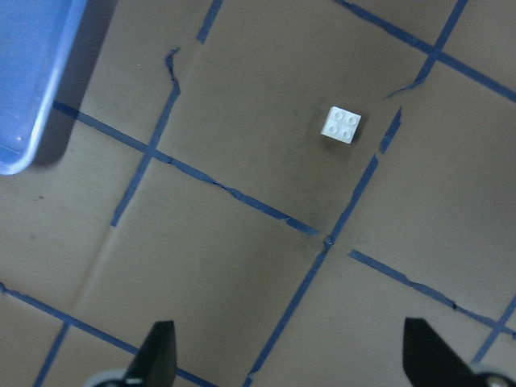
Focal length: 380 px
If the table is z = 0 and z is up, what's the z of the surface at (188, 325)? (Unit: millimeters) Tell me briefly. It's 0 mm up.
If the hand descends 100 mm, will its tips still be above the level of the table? yep
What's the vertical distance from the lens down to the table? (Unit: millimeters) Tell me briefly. It's 431 mm up.
